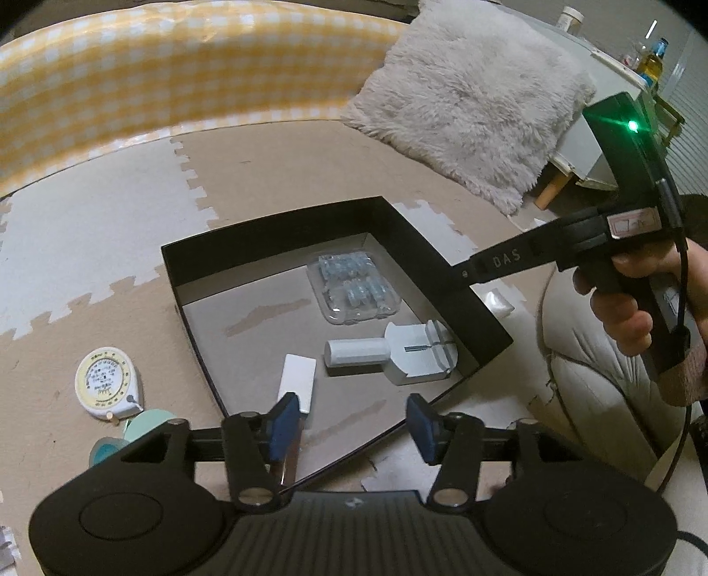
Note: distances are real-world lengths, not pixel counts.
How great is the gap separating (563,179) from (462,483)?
0.693m

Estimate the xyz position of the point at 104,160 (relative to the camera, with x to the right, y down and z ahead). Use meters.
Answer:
(-0.360, -0.236, 0.335)

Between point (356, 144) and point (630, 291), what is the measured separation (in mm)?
478

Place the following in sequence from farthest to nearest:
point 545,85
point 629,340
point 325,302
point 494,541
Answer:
point 545,85
point 325,302
point 629,340
point 494,541

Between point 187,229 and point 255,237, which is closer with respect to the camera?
point 255,237

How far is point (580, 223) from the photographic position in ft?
0.449

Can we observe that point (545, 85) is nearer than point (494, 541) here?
No

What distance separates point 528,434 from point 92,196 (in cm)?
46.6

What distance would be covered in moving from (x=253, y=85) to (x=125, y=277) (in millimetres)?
369

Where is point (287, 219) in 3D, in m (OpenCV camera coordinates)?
(-0.051, -0.081, 0.247)

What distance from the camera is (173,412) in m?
0.199

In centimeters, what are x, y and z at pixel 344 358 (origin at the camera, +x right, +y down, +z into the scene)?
(-0.6, 2.5, 23.0)

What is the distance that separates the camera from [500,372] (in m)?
0.294

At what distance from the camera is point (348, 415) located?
231 millimetres

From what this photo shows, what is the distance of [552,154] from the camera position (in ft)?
1.599

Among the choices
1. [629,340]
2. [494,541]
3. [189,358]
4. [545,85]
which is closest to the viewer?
[494,541]

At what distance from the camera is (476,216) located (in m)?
0.458

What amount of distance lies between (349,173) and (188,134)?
0.877 ft

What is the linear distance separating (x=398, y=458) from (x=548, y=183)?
0.643 metres

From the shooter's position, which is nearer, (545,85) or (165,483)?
(165,483)

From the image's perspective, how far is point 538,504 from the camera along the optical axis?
0.052 metres

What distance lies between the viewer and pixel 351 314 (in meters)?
0.276

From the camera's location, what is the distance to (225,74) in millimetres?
356
